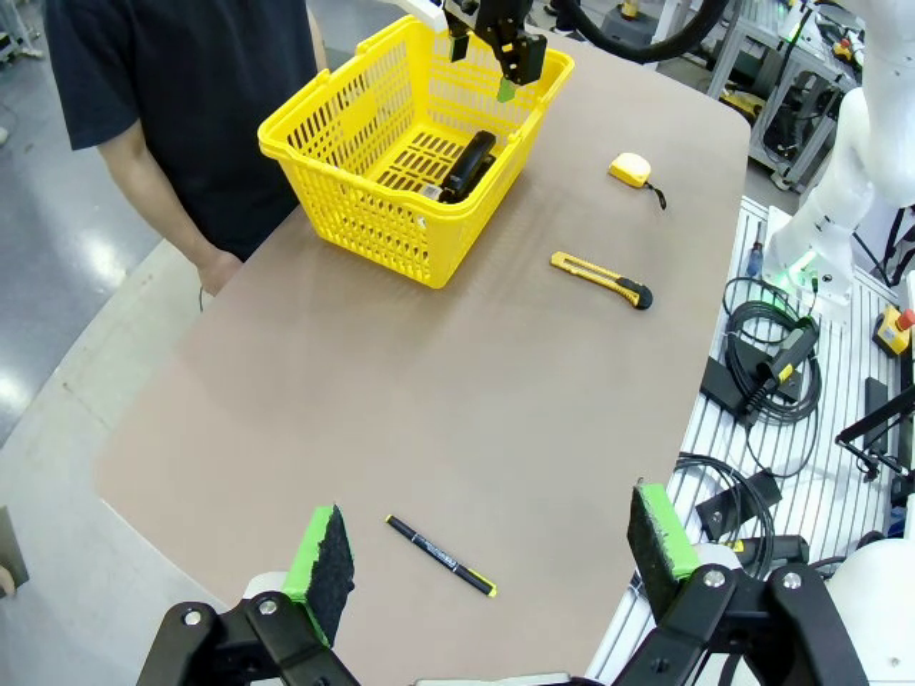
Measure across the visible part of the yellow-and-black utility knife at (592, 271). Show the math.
True span ≈ 14.2 cm
Opposite edges: (556, 253), (651, 302)
Span in pixels = √((651 − 556)² + (302 − 253)²) = 107 px
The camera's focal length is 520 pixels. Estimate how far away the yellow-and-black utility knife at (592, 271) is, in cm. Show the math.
Depth = focal length × true span ÷ span in pixels = 520 × 14.2 ÷ 107 = 69.0 cm
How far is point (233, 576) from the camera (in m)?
0.467
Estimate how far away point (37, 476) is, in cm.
129.0
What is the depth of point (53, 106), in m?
2.252
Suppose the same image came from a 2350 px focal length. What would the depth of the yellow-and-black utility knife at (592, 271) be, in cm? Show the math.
Depth = focal length × true span ÷ span in pixels = 2350 × 14.2 ÷ 107 = 311.9 cm
